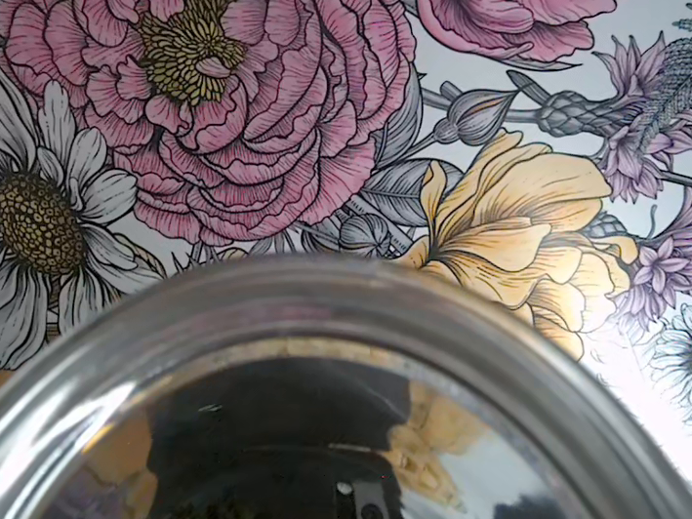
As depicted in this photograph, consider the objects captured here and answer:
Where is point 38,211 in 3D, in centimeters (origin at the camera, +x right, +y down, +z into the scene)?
(-29.9, -4.6, 62.1)

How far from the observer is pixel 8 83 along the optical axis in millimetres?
562

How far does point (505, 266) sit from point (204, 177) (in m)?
0.30

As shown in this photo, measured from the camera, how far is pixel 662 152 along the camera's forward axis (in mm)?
606

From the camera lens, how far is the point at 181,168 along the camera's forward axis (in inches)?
23.71

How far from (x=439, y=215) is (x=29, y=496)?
579 mm

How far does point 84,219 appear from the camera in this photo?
625mm

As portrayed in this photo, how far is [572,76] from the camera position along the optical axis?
57.1cm

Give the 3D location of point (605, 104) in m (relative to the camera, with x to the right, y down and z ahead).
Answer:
(0.228, -0.132, 0.583)

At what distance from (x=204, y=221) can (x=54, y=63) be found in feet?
0.63

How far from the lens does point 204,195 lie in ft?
2.02

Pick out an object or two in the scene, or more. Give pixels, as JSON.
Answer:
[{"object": "clear glass jar", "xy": [417, 347]}]

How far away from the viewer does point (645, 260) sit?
65.9 cm

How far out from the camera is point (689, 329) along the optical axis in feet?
2.28

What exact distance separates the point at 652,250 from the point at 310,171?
1.104 ft
